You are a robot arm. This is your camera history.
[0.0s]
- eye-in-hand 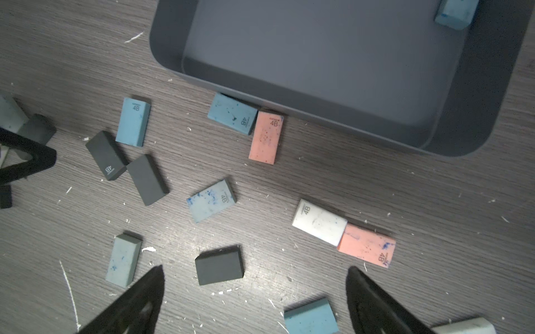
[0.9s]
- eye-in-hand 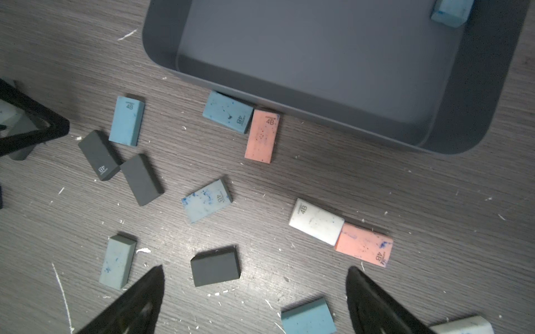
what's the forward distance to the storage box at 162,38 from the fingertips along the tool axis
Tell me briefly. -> 13.6 cm more.
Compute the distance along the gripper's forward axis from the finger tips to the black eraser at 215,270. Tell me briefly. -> Something like 5.6 cm.
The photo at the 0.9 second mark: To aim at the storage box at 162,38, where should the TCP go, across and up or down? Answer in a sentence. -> Translate 9.0 cm to the left and 11.0 cm up.
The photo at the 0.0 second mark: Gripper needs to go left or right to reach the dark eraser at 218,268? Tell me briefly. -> The dark eraser at 218,268? left.
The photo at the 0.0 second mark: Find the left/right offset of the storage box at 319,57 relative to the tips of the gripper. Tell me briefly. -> 5.5 cm to the right, roughly.
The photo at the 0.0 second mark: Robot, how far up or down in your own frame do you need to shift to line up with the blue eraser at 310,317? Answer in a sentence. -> Shift 10.4 cm down to line up.
